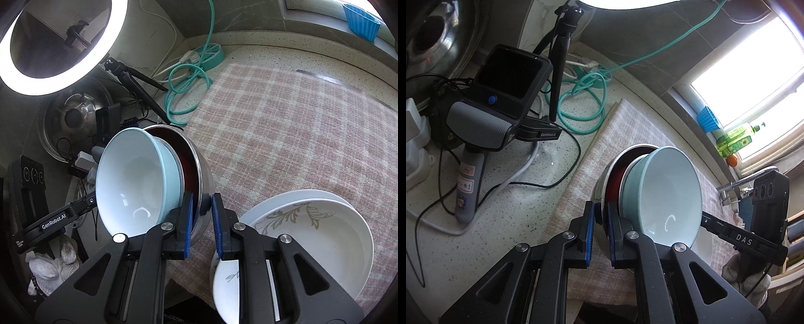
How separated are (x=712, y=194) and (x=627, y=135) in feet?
1.409

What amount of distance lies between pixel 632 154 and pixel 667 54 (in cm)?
42.8

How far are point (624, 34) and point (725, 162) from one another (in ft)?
2.263

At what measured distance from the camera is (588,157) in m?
0.246

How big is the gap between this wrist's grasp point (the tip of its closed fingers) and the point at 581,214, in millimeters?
91

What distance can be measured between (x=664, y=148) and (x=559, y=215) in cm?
15.0

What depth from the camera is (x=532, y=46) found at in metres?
0.234

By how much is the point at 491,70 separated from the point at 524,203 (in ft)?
0.604

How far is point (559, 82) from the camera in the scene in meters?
0.223

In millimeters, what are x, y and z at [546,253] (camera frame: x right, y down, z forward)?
(-27, 43, 63)

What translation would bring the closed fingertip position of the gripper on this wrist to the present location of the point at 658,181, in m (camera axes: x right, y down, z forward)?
(0.058, -0.018, 0.020)

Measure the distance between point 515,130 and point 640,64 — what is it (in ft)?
1.501

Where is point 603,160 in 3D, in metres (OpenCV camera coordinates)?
(0.002, -0.010, 0.264)

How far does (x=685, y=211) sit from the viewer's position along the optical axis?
156mm

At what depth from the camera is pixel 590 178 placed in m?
0.237

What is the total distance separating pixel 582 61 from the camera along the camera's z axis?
34.8cm

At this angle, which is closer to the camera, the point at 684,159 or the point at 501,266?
the point at 501,266

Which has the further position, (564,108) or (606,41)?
(606,41)

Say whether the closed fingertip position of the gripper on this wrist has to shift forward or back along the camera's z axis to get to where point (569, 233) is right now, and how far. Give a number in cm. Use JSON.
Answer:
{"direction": "back", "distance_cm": 5.0}

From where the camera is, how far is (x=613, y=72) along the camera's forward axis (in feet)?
1.492

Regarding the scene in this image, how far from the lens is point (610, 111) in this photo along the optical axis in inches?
12.96

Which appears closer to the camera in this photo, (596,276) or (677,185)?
(677,185)

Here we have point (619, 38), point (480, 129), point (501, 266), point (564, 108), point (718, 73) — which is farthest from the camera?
point (718, 73)

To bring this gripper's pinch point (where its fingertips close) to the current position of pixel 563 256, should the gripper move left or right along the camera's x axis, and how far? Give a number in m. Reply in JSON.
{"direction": "left", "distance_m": 0.019}

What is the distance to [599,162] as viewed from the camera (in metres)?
0.259

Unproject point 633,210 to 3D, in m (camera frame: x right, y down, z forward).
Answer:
(0.022, 0.032, 0.104)

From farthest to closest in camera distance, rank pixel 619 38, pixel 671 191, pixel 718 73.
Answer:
1. pixel 718 73
2. pixel 619 38
3. pixel 671 191
